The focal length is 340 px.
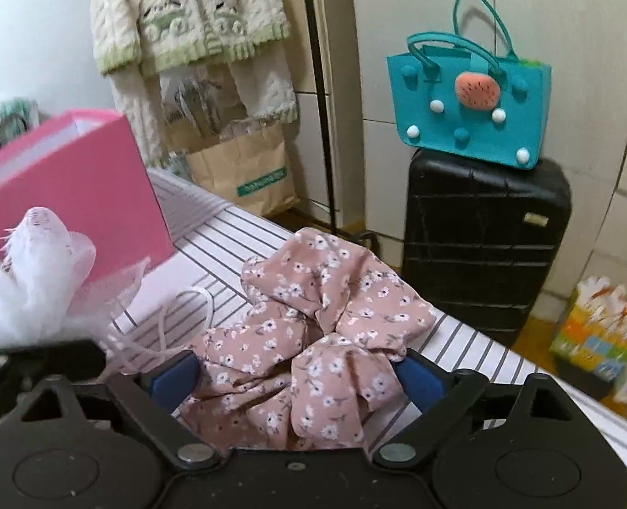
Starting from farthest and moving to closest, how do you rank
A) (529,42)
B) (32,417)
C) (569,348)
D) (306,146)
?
(306,146), (569,348), (529,42), (32,417)

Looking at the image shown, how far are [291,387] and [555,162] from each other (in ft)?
2.68

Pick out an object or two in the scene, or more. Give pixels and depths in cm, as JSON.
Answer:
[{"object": "knit sweater", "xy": [182, 10], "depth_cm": 66.9}, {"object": "black suitcase", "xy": [484, 244], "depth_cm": 64.2}, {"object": "teal felt handbag", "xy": [468, 93], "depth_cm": 50.0}, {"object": "paper bag", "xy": [246, 174], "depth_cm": 104.0}, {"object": "pink floral scrunchie", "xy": [314, 326], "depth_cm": 12.9}, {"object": "striped sheet", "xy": [232, 244], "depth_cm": 24.0}]

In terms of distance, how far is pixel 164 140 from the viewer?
0.91 m

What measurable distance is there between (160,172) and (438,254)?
0.59 meters

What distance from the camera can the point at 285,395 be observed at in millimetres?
114

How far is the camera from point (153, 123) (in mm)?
844

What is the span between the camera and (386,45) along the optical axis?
2.359ft

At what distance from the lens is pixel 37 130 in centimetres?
25.7

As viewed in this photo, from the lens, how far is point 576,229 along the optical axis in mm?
689

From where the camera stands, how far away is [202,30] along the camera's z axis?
73.2 cm

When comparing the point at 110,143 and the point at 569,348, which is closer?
the point at 110,143

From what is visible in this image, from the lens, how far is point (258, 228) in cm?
25.2

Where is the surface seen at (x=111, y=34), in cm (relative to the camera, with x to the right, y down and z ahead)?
(-47.8, -55.2, 59.6)

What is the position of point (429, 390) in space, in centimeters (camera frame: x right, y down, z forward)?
(3.7, 4.2, 9.6)

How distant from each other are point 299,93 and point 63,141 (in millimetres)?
943

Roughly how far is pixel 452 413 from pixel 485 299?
0.74 meters

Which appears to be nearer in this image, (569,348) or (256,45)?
(569,348)
